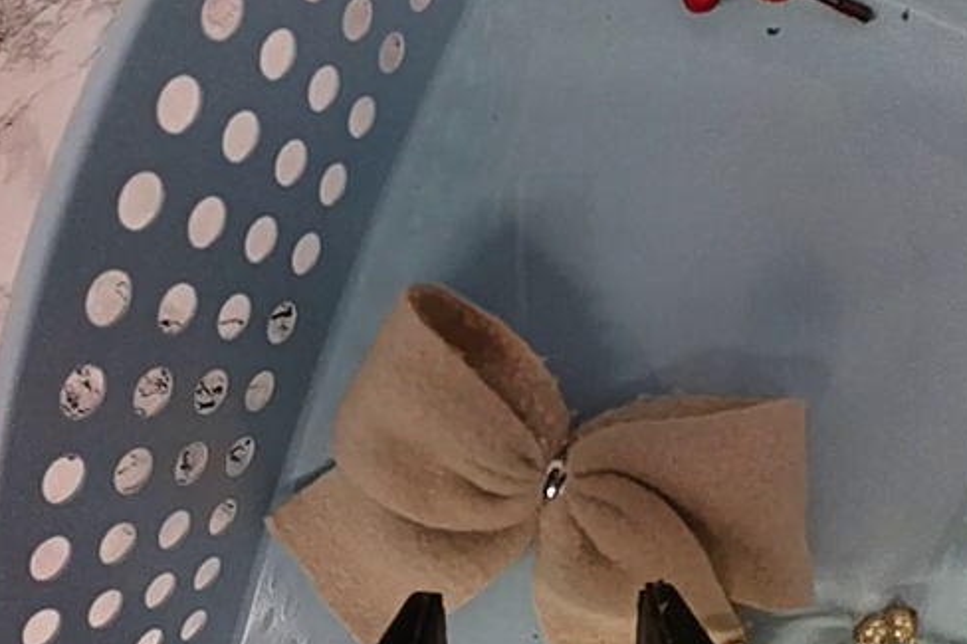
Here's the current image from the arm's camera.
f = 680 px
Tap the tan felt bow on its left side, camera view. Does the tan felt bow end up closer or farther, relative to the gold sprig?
Closer.
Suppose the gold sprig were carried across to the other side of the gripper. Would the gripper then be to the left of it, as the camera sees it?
No.
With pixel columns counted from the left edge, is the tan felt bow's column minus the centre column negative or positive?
Positive.
